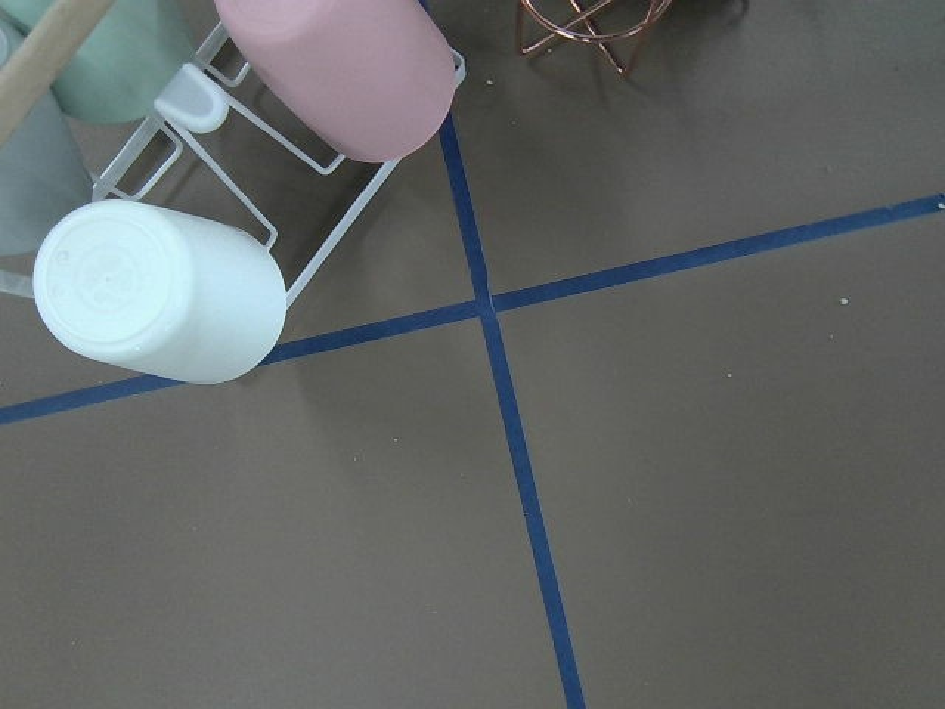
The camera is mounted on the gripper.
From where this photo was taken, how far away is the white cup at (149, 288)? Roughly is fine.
Its depth is about 24 cm.
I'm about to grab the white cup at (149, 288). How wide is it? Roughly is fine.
About 6 cm.
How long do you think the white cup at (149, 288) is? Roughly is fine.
Probably 10 cm.
